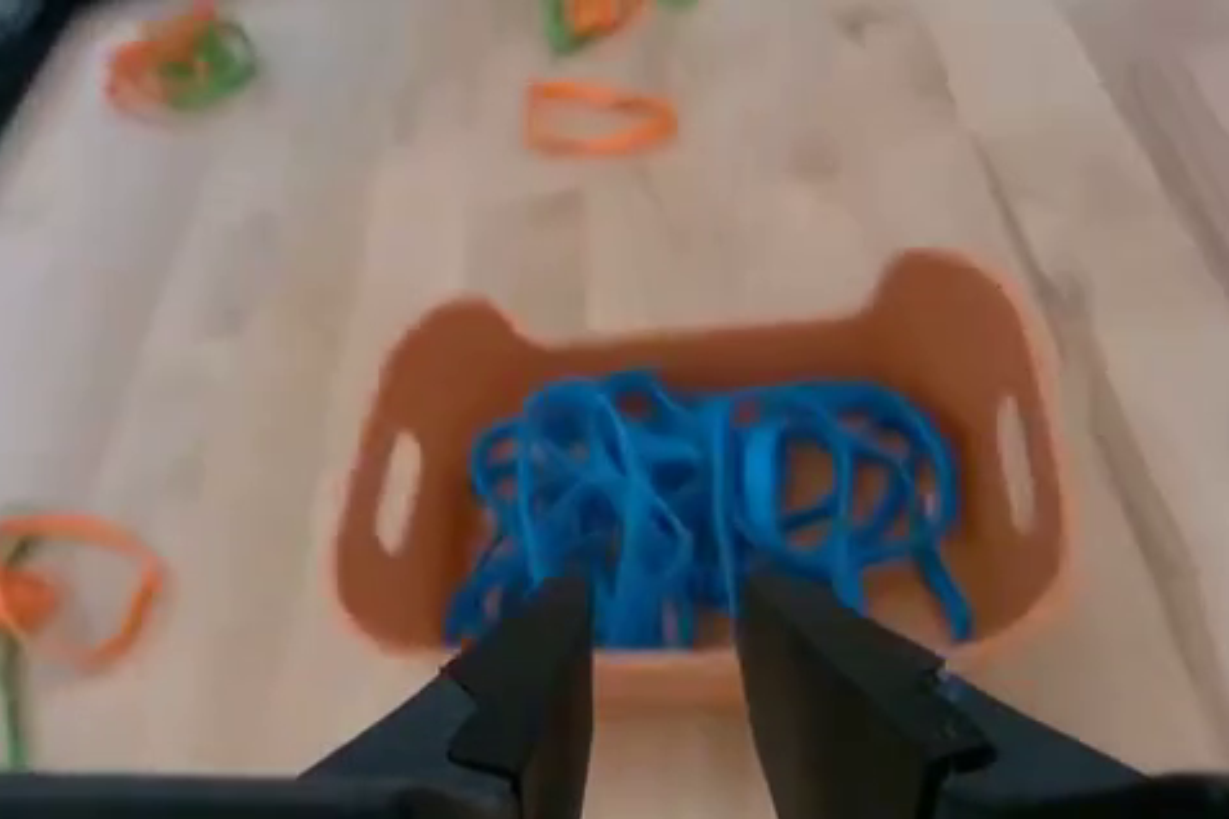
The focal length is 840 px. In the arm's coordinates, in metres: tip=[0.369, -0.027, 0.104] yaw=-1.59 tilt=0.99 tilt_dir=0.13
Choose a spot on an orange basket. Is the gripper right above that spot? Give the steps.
Orange basket: pixel (941, 338)
Spot straight below the gripper: (743, 815)
Gap right in the picture ≈ 0.063 m
Gap up in the picture ≈ 0.097 m
Picture right, in the arm's axes = (cos(yaw), sin(yaw)) = (cos(-1.59), sin(-1.59)) = (-0.019, -1.000)
Picture up, in the arm's axes = (-sin(yaw), cos(yaw)) = (1.000, -0.019)
Move = gap right × picture right + gap up × picture up = 0.063 × (-0.019, -1.000) + 0.097 × (1.000, -0.019) = (0.096, -0.065) m
Goal = tip + move = (0.369, -0.027) + (0.096, -0.065) = (0.465, -0.092) m
Distance to move = √(0.096² + (-0.065)²) = 0.116 m
Lined up (within 0.02 m)? 0.116 ≥ 0.02, so no
